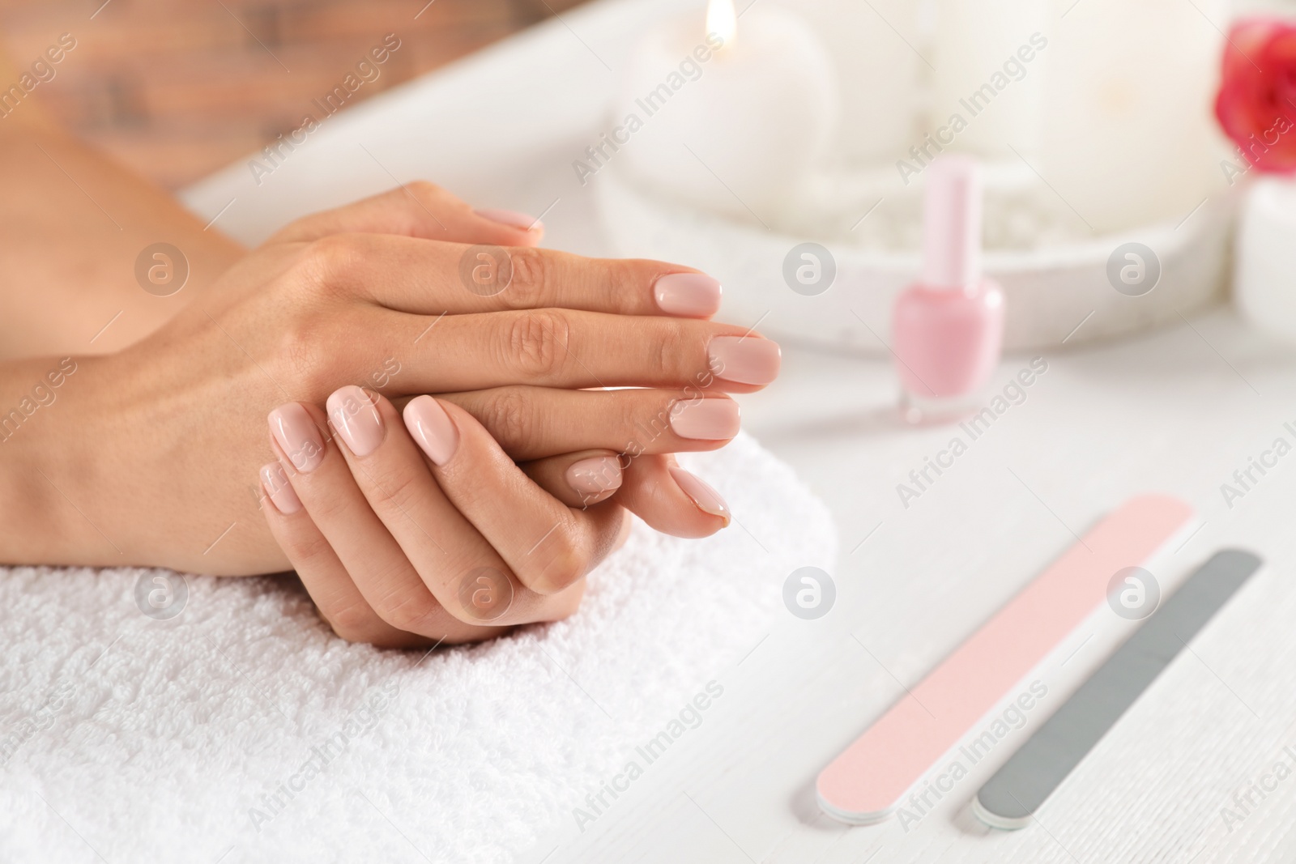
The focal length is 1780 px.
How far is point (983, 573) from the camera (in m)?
0.545
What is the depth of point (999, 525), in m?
0.565
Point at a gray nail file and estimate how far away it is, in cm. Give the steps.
Location: (1107, 695)
Endpoints: (982, 822), (1244, 552)
Apparent span = √((1244 - 982)² + (822 - 552)²) = 376 px
Real span ≈ 10.5 cm
Distance from the camera = focal length · real span / apparent span = 1780 · 10.5 / 376 = 49.7 cm
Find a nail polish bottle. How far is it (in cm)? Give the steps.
Location: (949, 302)
Endpoints: (941, 421), (959, 157)
Apparent span = √((959 - 941)² + (421 - 157)²) = 265 px
Real span ≈ 8.9 cm
Distance from the camera = focal length · real span / apparent span = 1780 · 8.9 / 265 = 59.8 cm
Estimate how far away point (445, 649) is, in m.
0.500
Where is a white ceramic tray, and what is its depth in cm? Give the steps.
Location: (876, 274)
Endpoints: (617, 248), (1224, 285)
Apparent span = √((1224 - 617)² + (285 - 248)²) = 608 px
Real span ≈ 22.2 cm
Distance from the camera = focal length · real span / apparent span = 1780 · 22.2 / 608 = 65.0 cm
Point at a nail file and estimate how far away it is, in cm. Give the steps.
Location: (991, 663)
Endpoints: (829, 814), (1172, 498)
Apparent span = √((1172 - 829)² + (814 - 498)²) = 466 px
Real span ≈ 13.3 cm
Distance from the camera = focal length · real span / apparent span = 1780 · 13.3 / 466 = 50.8 cm
